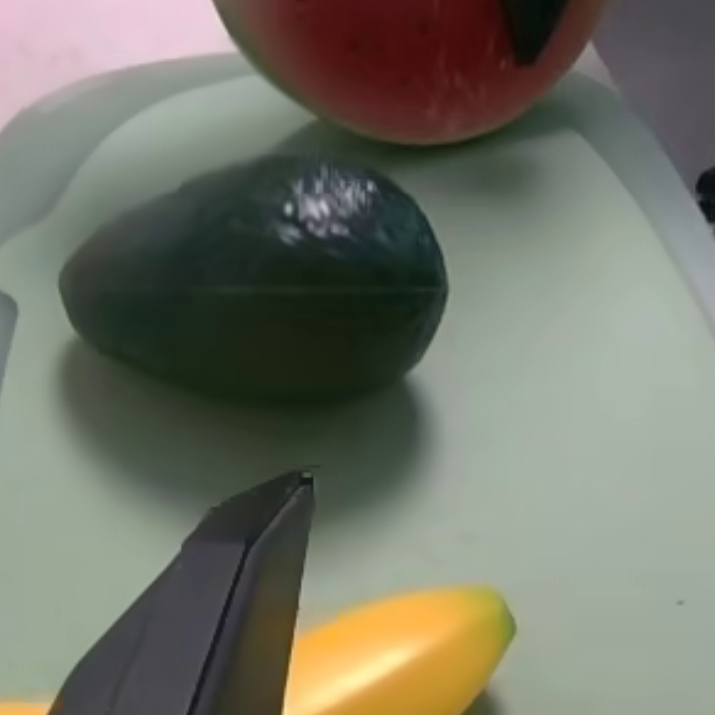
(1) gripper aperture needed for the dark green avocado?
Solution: 0.050 m.
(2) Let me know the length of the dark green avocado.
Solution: 0.088 m.
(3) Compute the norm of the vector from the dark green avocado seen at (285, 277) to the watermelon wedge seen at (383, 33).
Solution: 0.125 m.
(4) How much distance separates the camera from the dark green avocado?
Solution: 0.193 m.
